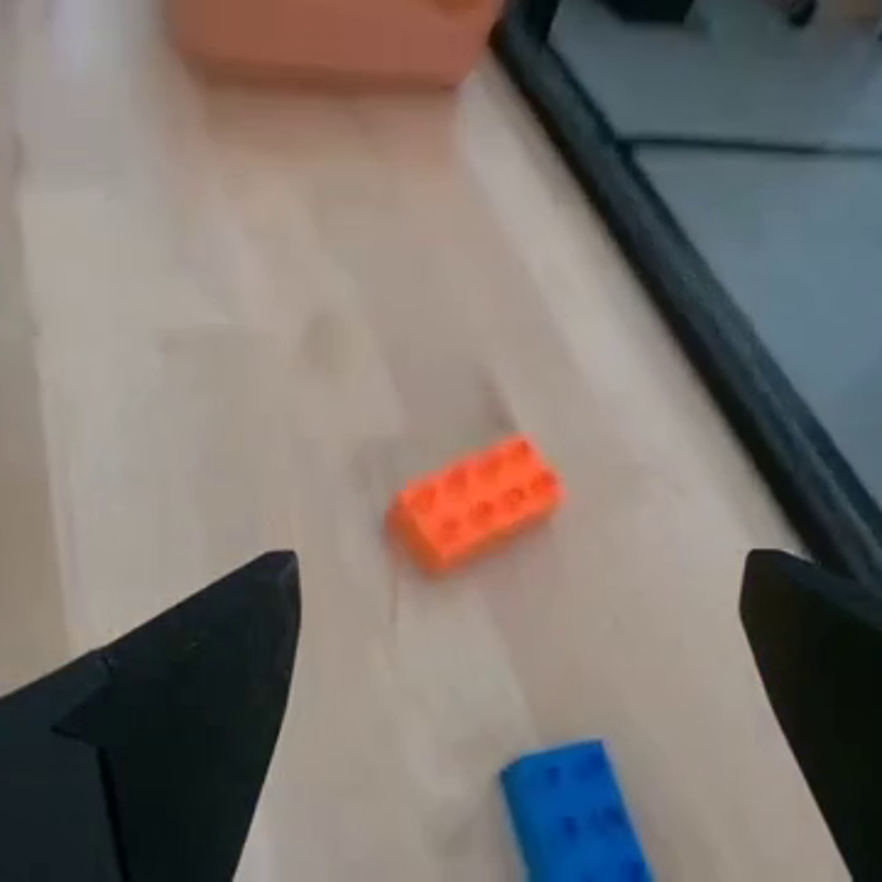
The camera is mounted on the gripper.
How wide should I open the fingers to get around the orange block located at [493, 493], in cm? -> 3.3 centimetres.
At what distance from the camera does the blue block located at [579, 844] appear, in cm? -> 23.2 centimetres.
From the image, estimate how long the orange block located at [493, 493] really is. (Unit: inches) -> 2.6 inches.
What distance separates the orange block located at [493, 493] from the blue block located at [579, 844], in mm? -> 121 millimetres.
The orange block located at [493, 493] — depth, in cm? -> 29.7 centimetres.
